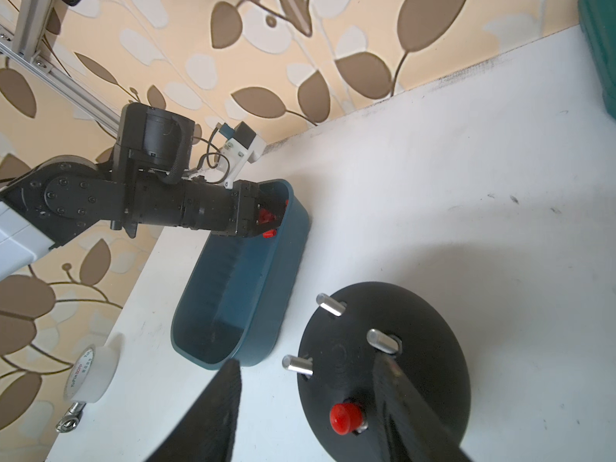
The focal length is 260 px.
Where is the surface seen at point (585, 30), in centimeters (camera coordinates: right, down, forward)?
(28.1, -19.0, 26.3)

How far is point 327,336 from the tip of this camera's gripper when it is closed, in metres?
0.08

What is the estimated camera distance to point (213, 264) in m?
0.42

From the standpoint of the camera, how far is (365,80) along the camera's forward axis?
0.44 metres

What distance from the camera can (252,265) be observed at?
427 millimetres

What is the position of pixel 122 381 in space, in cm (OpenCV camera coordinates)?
(-36.2, 27.3, 50.0)

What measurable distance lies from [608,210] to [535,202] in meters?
0.04

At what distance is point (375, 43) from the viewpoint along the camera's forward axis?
387 mm

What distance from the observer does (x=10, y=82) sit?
557 mm

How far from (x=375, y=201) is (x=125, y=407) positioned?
0.54 m

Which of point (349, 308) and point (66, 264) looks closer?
point (349, 308)

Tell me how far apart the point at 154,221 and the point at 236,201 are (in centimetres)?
9.9

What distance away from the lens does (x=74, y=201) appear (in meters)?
0.25

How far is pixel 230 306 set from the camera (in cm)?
41.3

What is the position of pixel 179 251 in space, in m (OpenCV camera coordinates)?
(-0.308, 0.045, 0.612)

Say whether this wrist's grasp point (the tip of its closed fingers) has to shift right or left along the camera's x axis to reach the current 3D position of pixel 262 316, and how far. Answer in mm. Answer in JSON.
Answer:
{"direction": "left", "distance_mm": 52}

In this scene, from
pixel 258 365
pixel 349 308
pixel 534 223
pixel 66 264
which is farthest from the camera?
pixel 66 264

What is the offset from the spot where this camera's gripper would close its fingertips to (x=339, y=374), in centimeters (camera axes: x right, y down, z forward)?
(2.0, 3.1, 6.0)

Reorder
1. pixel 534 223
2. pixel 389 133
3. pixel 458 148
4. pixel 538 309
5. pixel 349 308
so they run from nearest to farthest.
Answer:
pixel 349 308 → pixel 538 309 → pixel 534 223 → pixel 458 148 → pixel 389 133

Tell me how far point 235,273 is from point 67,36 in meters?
0.58

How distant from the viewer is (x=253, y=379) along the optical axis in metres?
0.33

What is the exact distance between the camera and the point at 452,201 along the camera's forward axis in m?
0.29

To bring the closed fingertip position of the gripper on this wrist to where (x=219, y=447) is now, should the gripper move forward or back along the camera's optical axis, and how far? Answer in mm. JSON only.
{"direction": "back", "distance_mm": 17}

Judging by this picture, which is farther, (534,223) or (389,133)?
(389,133)

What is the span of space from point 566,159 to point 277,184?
1.039 ft

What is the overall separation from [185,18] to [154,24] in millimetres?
71

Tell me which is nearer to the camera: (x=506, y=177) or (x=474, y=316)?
(x=474, y=316)
